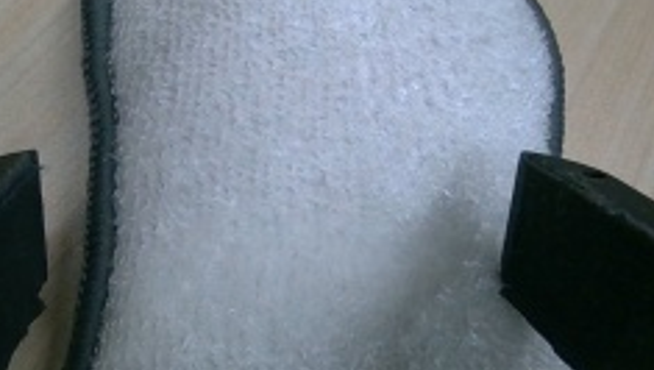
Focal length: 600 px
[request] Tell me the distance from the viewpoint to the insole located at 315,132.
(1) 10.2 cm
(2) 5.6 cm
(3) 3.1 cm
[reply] (1) 10.2 cm
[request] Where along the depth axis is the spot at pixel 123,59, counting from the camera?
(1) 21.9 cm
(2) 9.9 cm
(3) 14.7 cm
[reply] (2) 9.9 cm
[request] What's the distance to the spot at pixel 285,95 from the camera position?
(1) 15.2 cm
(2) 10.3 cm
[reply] (2) 10.3 cm
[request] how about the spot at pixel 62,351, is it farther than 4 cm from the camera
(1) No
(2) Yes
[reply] (2) Yes
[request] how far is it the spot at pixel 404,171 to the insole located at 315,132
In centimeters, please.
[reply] 1.6 cm
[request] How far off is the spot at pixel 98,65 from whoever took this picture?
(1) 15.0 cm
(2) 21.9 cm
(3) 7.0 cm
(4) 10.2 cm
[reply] (4) 10.2 cm
